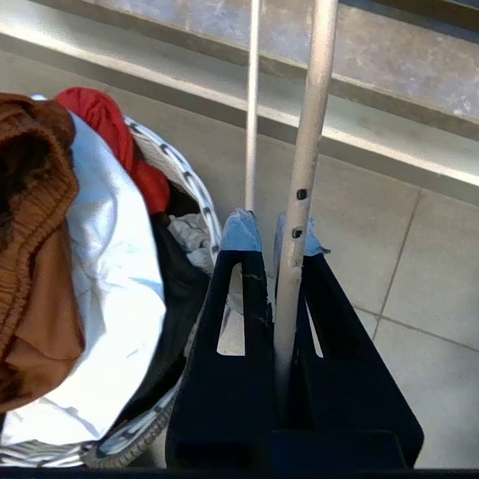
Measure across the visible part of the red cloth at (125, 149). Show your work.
Actual span ≈ 15.5 cm
Edges: (74, 87), (168, 202)
Apparent span = sqrt((168 - 74)^2 + (202 - 87)^2) = 149 px
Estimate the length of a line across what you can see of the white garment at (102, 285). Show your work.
Actual span ≈ 26.0 cm
Edges: (67, 443), (127, 174)
Apparent span = sqrt((127 - 67)^2 + (443 - 174)^2) = 276 px
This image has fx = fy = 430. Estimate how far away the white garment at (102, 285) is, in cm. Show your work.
Distance = focal length * actual span / apparent span = 430 * 26.0 / 276 = 40.5 cm
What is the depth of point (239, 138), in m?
0.781
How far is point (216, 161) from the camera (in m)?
0.788
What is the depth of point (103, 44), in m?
0.676
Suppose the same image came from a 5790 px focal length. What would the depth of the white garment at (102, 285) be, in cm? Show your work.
Distance = focal length * actual span / apparent span = 5790 * 26.0 / 276 = 545.4 cm
